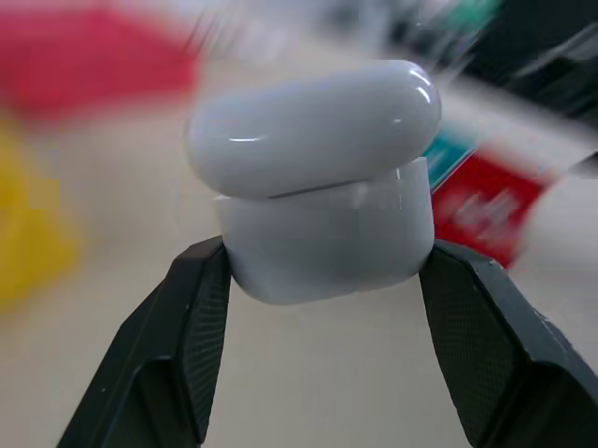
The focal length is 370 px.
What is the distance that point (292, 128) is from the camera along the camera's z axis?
7.6 cm

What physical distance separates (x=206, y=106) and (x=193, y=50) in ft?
1.12

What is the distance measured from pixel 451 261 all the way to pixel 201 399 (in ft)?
0.19

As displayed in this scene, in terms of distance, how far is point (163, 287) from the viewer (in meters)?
0.07

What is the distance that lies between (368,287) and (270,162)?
38 mm

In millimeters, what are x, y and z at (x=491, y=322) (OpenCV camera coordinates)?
(34, 17, 64)

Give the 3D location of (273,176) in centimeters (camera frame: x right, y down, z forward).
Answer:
(-0.5, -1.0, 7.9)

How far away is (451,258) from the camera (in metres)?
0.08

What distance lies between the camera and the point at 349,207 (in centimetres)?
8.3

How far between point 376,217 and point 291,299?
2.8cm

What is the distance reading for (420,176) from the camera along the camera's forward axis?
0.08 meters

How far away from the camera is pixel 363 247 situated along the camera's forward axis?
0.09 m

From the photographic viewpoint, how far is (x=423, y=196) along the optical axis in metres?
0.09

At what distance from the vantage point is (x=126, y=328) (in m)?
0.07

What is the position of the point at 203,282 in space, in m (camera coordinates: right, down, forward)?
(-0.019, 0.012, 0.074)

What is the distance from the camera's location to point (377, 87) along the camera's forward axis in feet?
0.25

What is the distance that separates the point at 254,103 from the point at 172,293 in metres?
0.04
